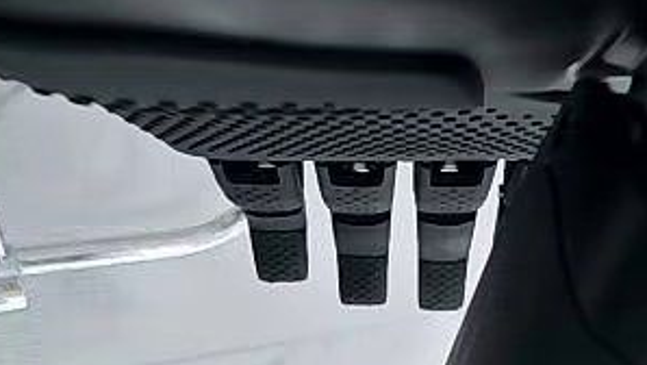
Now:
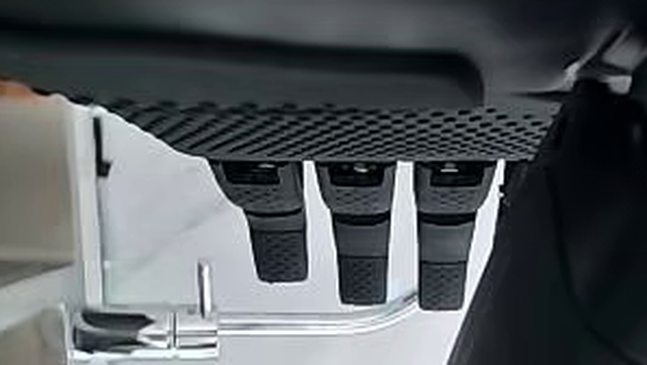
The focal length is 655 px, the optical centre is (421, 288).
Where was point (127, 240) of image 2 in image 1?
out of view
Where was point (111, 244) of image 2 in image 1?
out of view
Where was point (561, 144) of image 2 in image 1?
on the gripper
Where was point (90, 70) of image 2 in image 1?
on the gripper
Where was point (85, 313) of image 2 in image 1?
out of view
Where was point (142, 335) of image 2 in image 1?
out of view
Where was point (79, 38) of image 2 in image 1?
on the gripper
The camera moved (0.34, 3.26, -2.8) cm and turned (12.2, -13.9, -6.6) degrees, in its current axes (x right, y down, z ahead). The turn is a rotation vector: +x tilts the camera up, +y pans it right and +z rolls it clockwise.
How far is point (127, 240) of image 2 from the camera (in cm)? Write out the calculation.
Match in image 1: out of view, so can't triangulate
Depth by eye: about 57.1 cm
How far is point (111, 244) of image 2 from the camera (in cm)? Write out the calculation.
Match in image 1: out of view, so can't triangulate
Depth by eye: about 55.7 cm
